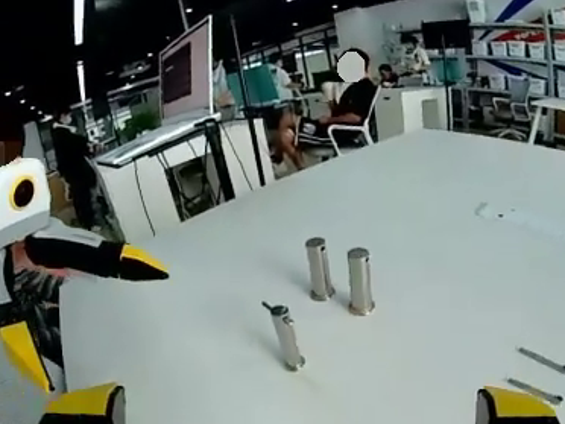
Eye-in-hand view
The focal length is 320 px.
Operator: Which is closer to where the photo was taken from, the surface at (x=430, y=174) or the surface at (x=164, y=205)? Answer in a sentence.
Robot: Of the two, the surface at (x=430, y=174) and the surface at (x=164, y=205), the one nearest the camera is the surface at (x=430, y=174).
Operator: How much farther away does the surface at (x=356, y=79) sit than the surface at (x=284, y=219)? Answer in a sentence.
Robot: The extra depth of the surface at (x=356, y=79) over the surface at (x=284, y=219) is 1.80 m.
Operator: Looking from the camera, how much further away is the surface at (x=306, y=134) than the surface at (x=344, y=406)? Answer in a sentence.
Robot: The depth of the surface at (x=306, y=134) exceeds that of the surface at (x=344, y=406) by 2.16 m.
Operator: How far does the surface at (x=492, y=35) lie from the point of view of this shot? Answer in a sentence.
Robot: The surface at (x=492, y=35) sits 3.73 m from the camera.
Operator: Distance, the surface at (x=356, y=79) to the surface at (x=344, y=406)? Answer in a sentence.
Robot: A string stretched from the surface at (x=356, y=79) to the surface at (x=344, y=406) would measure 2.49 m.
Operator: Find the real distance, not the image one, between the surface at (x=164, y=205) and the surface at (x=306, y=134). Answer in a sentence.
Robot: The straight-line distance between the surface at (x=164, y=205) and the surface at (x=306, y=134) is 1.14 m.
